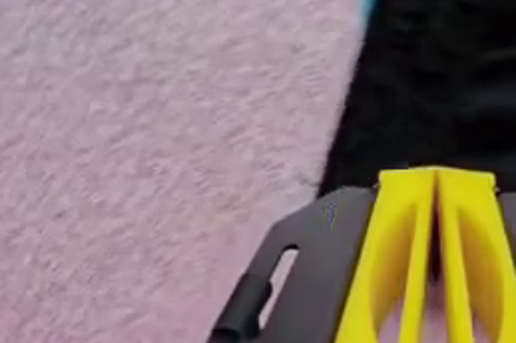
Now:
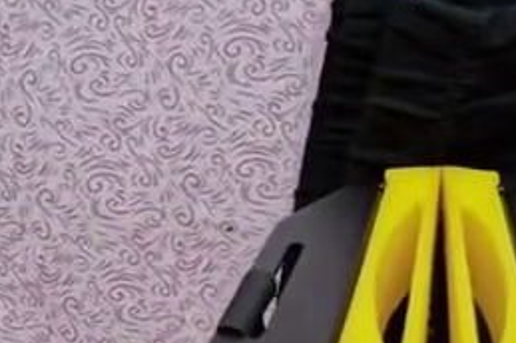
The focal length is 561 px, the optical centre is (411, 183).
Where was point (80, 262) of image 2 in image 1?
[174, 67]
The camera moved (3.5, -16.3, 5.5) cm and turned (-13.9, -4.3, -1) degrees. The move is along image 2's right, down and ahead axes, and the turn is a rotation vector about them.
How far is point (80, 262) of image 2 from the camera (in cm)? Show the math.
Same point in image 1: (174, 67)
Lens distortion: too large to triangulate
Depth by eye ≈ 21.0 cm
